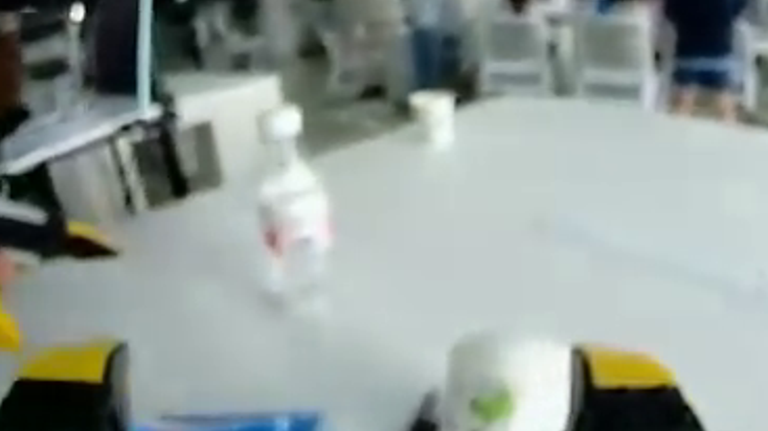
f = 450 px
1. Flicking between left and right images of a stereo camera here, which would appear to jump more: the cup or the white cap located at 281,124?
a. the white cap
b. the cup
b
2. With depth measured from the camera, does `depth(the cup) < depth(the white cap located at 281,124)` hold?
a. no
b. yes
b
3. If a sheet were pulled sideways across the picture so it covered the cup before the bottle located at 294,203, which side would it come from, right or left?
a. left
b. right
b
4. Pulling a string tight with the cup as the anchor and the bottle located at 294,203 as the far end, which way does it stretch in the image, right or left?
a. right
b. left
b
